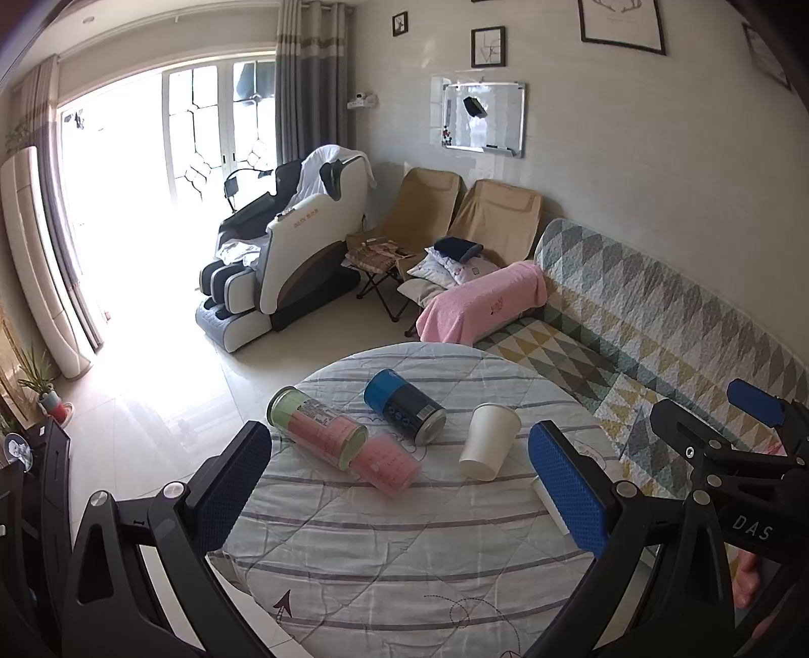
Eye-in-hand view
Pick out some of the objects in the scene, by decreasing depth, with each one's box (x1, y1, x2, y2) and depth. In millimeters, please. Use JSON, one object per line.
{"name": "tan folding chair", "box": [346, 168, 463, 322], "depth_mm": 1963}
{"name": "white massage chair", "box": [196, 146, 373, 353], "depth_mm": 1608}
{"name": "small whiteboard", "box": [442, 82, 526, 157], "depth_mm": 1404}
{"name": "pink towel", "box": [417, 261, 547, 346], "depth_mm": 1030}
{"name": "blue and black can", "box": [364, 369, 446, 445], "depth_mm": 396}
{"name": "white paper cup", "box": [459, 403, 522, 481], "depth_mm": 376}
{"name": "pink plastic cup", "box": [349, 434, 421, 498], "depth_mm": 343}

